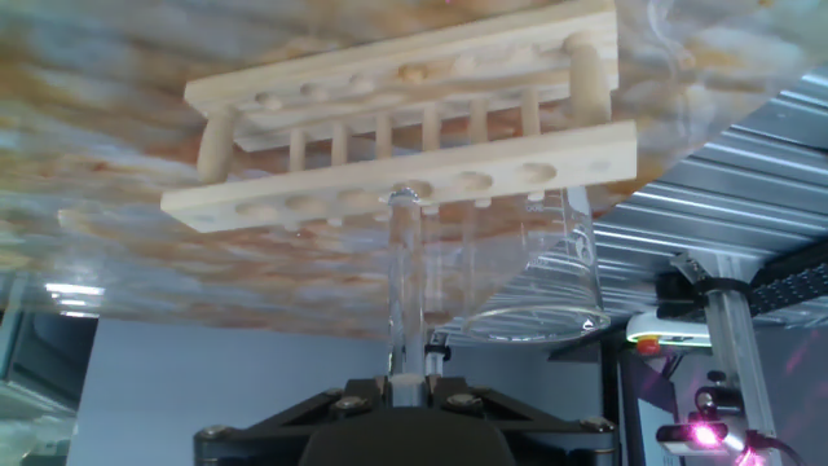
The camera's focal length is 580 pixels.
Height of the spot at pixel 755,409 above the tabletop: 15.0 cm
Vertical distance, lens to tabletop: 21.1 cm
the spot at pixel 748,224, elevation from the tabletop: 0.0 cm
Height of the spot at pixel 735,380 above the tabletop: 12.3 cm
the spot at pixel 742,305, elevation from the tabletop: 4.9 cm
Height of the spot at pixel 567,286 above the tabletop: 10.6 cm
